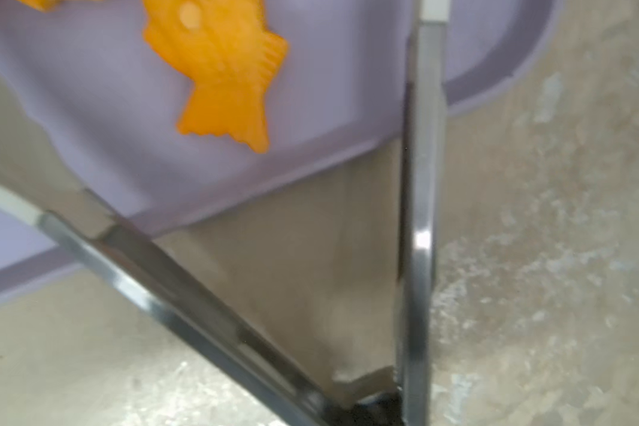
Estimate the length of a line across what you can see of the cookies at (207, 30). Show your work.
True size ~ 3.4 cm
Opposite edges: (154, 51), (264, 9)
Size in the image = sqrt((264 - 154)**2 + (51 - 9)**2) = 118 px
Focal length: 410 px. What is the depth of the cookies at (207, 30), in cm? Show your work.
Depth = focal length * true size / size in the image = 410 * 3.4 / 118 = 11.8 cm
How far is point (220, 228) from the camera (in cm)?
13.9
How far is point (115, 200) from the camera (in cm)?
13.5
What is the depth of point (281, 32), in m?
0.130
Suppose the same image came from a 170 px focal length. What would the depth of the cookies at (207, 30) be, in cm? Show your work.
Depth = focal length * true size / size in the image = 170 * 3.4 / 118 = 4.9 cm
